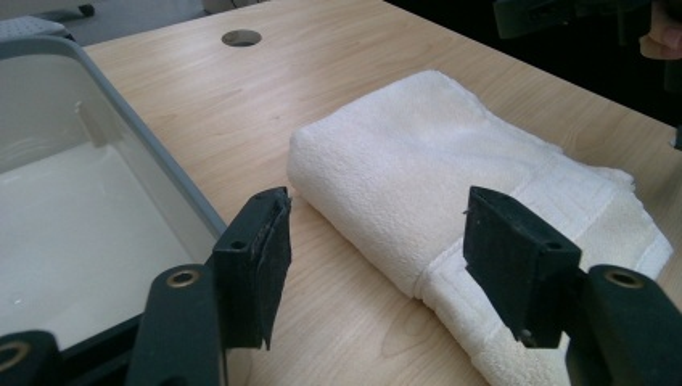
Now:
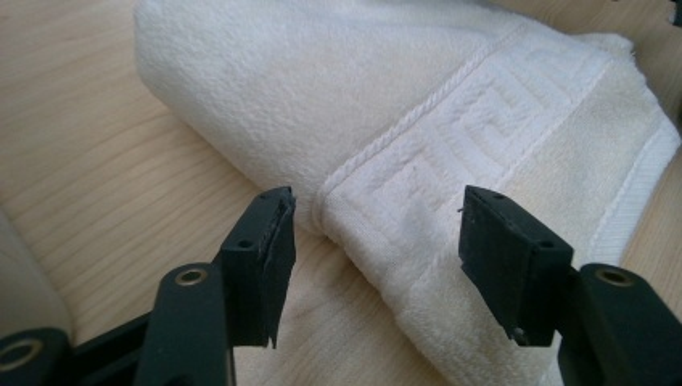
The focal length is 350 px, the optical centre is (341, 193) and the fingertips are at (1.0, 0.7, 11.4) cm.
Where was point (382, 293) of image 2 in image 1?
[462, 341]
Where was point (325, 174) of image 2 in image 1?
[430, 260]
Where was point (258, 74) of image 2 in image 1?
[384, 190]
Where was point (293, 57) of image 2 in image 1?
[406, 180]
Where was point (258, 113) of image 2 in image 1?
[384, 215]
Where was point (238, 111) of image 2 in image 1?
[370, 212]
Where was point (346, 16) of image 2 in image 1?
[436, 151]
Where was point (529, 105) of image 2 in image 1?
[560, 219]
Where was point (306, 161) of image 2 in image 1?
[417, 250]
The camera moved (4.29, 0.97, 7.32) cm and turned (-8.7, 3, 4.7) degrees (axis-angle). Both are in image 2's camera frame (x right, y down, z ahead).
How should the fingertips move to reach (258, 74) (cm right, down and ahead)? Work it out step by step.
In image 1: (384, 190)
Lens distortion: small
With the camera's turn undone = (384, 190) rotated by (8.7, -3, -4.7) degrees = (363, 134)
Shift in x = 363 - 258 = 105 px
Pixels from centre = 363 - 341 = 22 px
Depth = (focal length * move right - pixels from centre * move ahead) / shift = (350 * 4.29 - 22 * 7.32) / 105 = (1501.5 - 161.04) / 105 = 1340.46 / 105 = 12.8 cm
Right of the camera = (x - centre x) * depth / focal length = (258 - 341) * 12.8 / 350 = -3.0 cm
Down from the camera = (y - centre y) * depth / focal length = (74 - 193) * 12.8 / 350 = -4.4 cm
From the fingertips = (right, down, depth) - fingertips = (-3.0, -4.4, 12.8) - (1.0, 0.7, 11.4) = (-4.0, -5.1, 1.4) cm
Between the fingers? no
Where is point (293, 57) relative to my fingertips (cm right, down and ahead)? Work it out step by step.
In image 1: (406, 180)
Lens distortion: small
With the camera's turn undone = (406, 180) rotated by (8.7, -3, -4.7) degrees = (385, 122)
Shift in x = 385 - 293 = 92 px
Pixels from centre = 385 - 341 = 44 px
Depth = (focal length * move right - pixels from centre * move ahead) / shift = (350 * 4.29 - 44 * 7.32) / 92 = (1501.5 - 322.08) / 92 = 1179.42 / 92 = 12.8 cm
Right of the camera = (x - centre x) * depth / focal length = (293 - 341) * 12.8 / 350 = -1.8 cm
Down from the camera = (y - centre y) * depth / focal length = (57 - 193) * 12.8 / 350 = -5.0 cm
From the fingertips = (right, down, depth) - fingertips = (-1.8, -5.0, 12.8) - (1.0, 0.7, 11.4) = (-2.8, -5.7, 1.4) cm
Between the fingers? no
